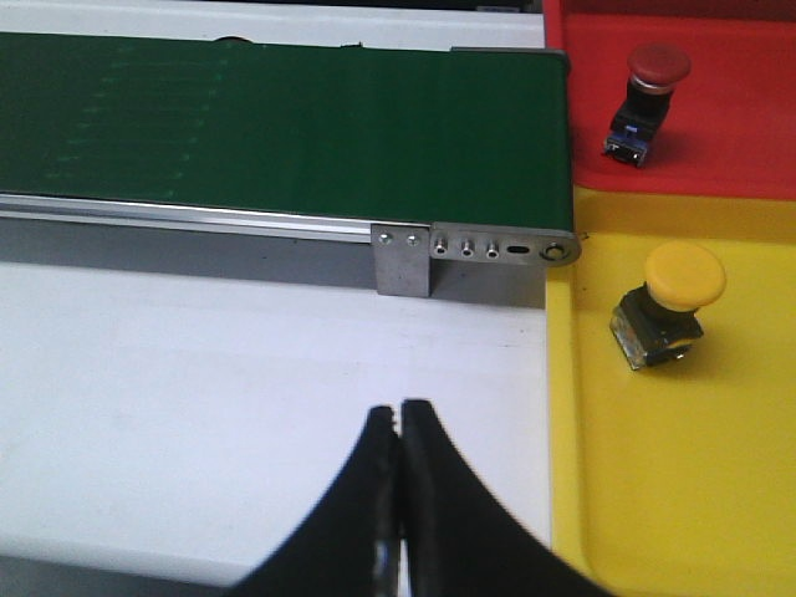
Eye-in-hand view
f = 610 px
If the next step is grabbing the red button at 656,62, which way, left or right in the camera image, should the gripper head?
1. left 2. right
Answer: 2. right
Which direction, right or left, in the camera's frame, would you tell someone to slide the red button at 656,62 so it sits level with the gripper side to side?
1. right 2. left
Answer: 2. left
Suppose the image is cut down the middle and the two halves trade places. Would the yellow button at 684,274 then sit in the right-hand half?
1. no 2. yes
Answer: 1. no
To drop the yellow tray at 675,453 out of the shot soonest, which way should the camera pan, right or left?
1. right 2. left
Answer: 2. left
